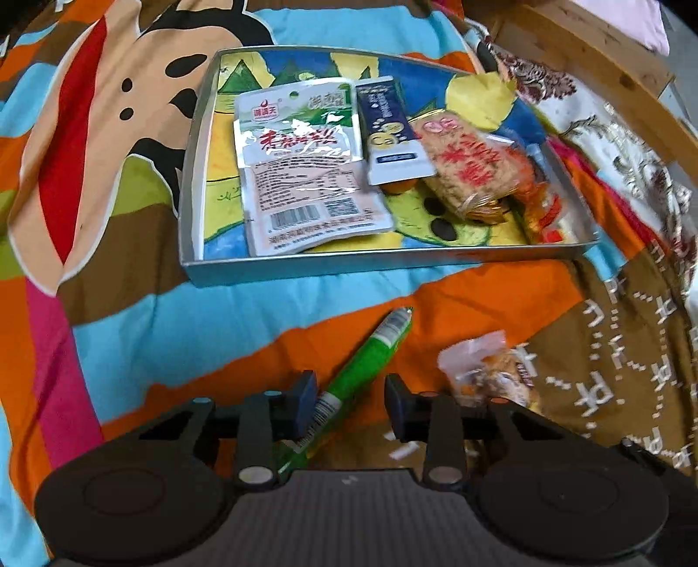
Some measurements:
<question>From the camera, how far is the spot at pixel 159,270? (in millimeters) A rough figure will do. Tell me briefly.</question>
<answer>That's 177 mm.</answer>
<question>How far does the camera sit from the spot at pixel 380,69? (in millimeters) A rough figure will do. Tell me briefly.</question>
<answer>Around 286 mm.</answer>
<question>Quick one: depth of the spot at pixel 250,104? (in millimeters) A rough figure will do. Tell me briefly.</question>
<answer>Depth: 209 mm.</answer>
